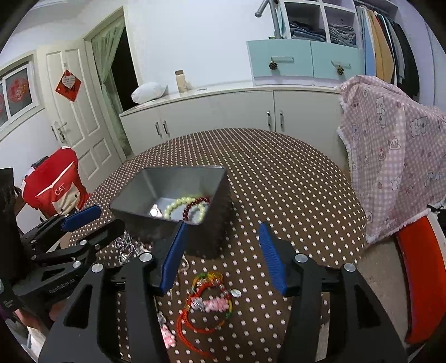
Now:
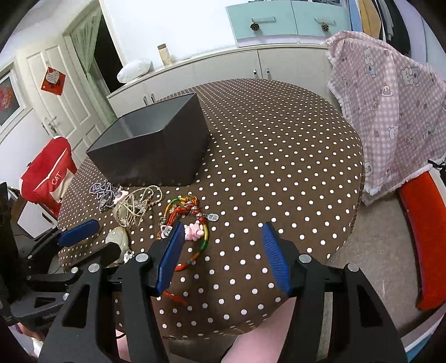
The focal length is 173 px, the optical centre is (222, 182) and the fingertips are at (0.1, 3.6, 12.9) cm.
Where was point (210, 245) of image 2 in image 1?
[234, 315]
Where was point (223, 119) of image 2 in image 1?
[242, 183]
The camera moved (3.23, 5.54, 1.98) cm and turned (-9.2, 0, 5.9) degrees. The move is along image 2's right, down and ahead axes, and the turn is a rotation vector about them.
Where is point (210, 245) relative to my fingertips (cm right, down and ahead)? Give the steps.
Match in image 1: (234, 315)
Lens distortion: too large to triangulate
Depth by eye ≈ 12.7 cm
Right of the camera ≈ -0.9 cm
Down from the camera ≈ 4.8 cm
From the fingertips = (right, down, depth) - fingertips = (-0.9, 4.8, 12.7) - (0.1, 3.6, 12.9) = (-1.0, 1.2, -0.2) cm
Between the fingers? maybe
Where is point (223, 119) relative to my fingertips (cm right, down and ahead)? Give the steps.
Match in image 1: (242, 183)
Lens distortion: too large to triangulate
Depth by eye ≈ 25.9 cm
Right of the camera ≈ 0.2 cm
Down from the camera ≈ -9.9 cm
From the fingertips = (right, down, depth) - fingertips = (0.2, -9.9, 25.9) - (0.1, 3.6, 12.9) = (0.1, -13.5, 13.0) cm
Between the fingers? no
